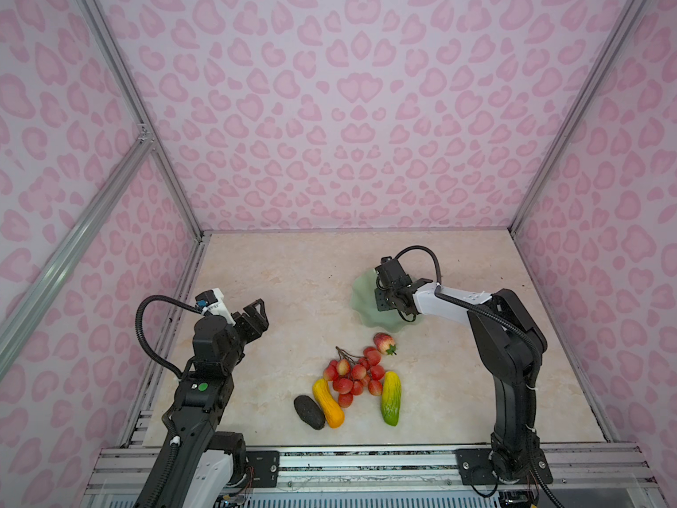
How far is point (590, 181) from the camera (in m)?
0.91
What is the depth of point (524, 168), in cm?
108.1
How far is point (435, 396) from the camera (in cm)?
85.4
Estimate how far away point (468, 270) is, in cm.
112.8
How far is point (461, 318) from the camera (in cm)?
61.8
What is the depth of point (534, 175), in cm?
109.6
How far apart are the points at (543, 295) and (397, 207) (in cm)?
56.7
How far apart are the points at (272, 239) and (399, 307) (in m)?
0.62
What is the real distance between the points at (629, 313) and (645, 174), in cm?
32.6
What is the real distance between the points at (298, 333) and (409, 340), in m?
0.32
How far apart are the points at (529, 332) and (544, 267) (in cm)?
67.5
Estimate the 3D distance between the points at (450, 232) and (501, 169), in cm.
27.4
